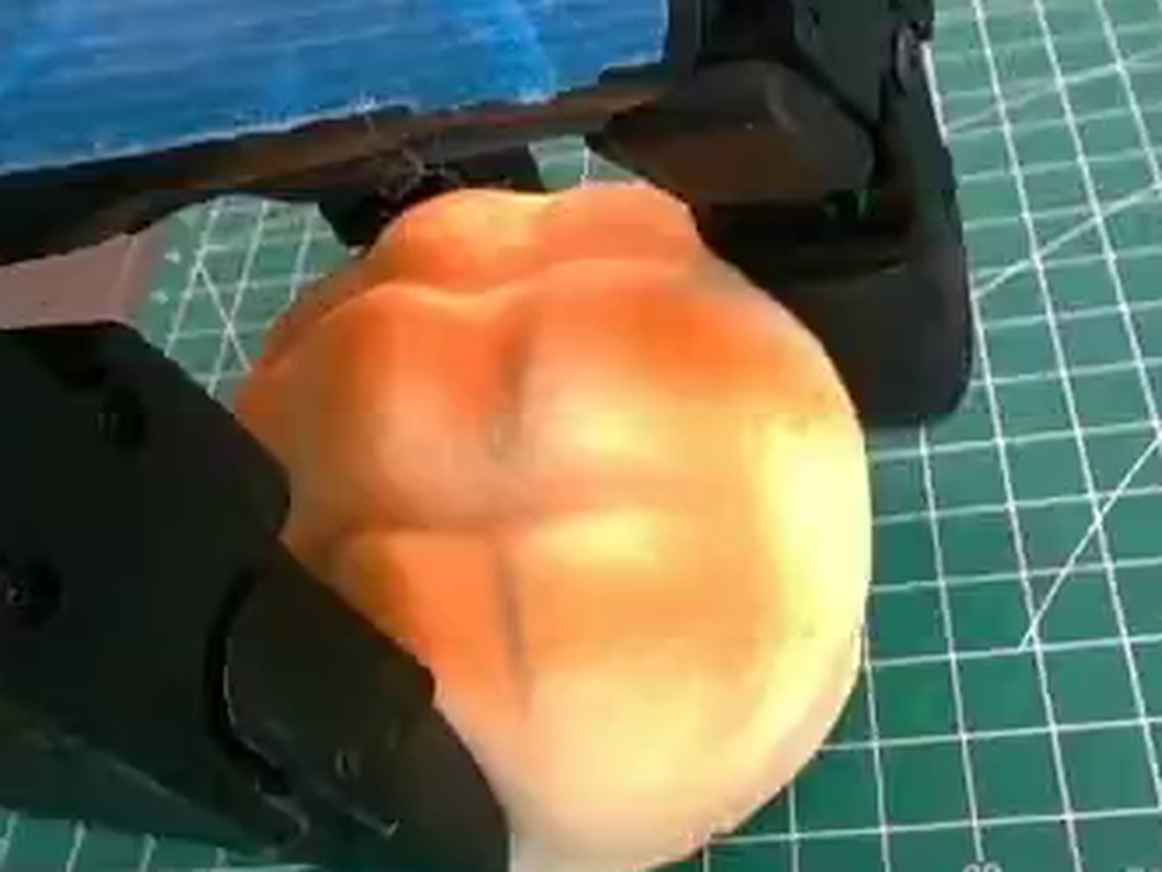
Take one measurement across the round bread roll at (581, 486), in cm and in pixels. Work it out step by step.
Actual size ≈ 5.1 cm
Edge pixels: (404, 221), (782, 785)
Size in pixels = sqrt((782 - 404)^2 + (785 - 221)^2) = 679 px
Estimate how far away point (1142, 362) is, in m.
0.20
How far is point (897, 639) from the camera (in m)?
0.18
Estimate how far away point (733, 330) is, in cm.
9.8
